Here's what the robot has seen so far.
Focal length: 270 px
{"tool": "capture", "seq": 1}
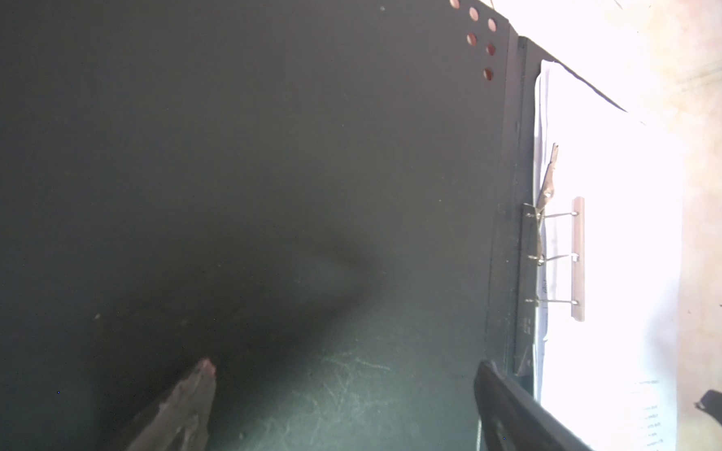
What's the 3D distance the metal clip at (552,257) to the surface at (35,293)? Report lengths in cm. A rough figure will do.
23

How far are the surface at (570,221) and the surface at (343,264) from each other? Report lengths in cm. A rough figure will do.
16

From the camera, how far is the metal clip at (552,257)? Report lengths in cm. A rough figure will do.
17

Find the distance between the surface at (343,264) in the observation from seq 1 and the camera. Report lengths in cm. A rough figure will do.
11

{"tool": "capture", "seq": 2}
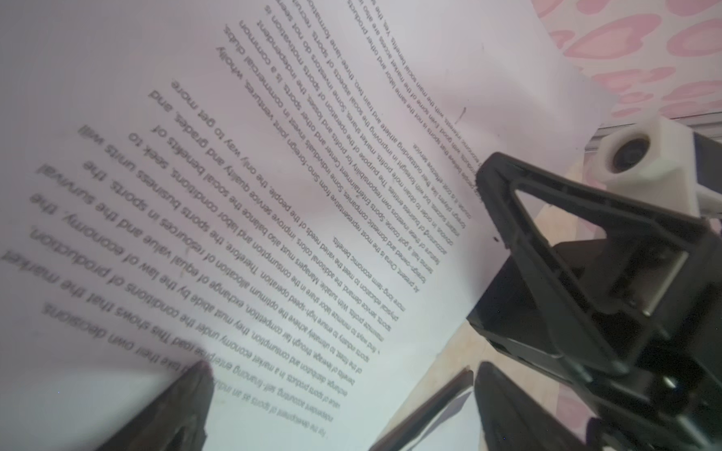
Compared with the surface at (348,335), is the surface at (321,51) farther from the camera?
No.

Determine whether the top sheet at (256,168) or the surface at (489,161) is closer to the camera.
top sheet at (256,168)

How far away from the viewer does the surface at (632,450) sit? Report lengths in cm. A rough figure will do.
14

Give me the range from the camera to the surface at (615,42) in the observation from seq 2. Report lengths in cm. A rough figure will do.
32

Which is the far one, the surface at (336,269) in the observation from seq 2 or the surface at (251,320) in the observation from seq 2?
surface at (336,269) in the observation from seq 2

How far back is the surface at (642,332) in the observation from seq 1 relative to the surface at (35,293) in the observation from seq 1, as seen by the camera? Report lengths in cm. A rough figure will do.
16

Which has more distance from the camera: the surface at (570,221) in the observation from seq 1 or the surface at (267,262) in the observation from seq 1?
surface at (570,221) in the observation from seq 1

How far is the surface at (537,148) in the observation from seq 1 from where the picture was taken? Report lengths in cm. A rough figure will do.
18

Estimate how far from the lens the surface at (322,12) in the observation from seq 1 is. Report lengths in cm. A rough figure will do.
11

